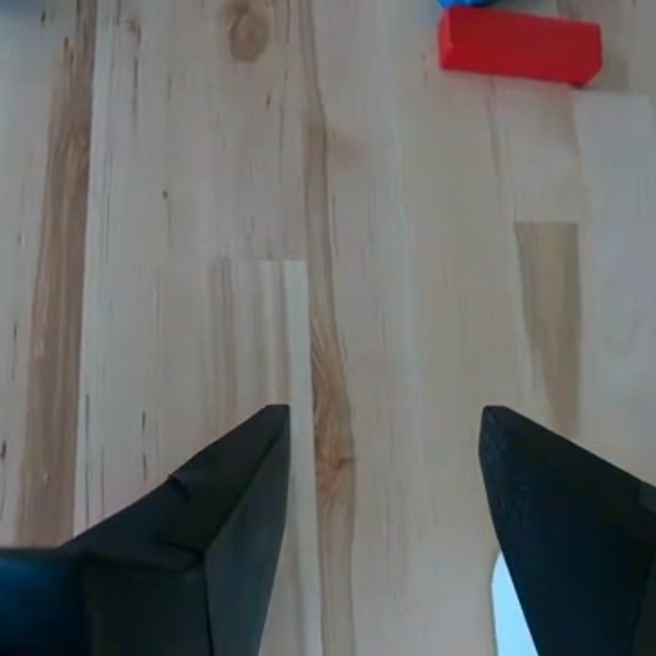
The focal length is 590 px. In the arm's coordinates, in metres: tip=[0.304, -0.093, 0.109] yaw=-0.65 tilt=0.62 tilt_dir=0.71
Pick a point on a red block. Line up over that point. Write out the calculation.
Red block: pixel (496, 42)
Where the gripper would land: (319, 463)
Offset right in the image ≈ 0.078 m
Offset up in the image ≈ 0.190 m
Image right, in the arm's axes = (cos(yaw), sin(yaw)) = (cos(-0.65), sin(-0.65)) = (0.796, -0.605)
Image up, in the arm's axes = (-sin(yaw), cos(yaw)) = (0.605, 0.796)
Move = offset right × image right + offset up × image up = 0.078 × (0.796, -0.605) + 0.190 × (0.605, 0.796) = (0.177, 0.104) m
Goal = tip + move = (0.304, -0.093) + (0.177, 0.104) = (0.481, 0.011) m
Length of the move = √(0.177² + 0.104²) = 0.205 m
Already lined up (within 0.02 m)? 0.205 ≥ 0.02, so no
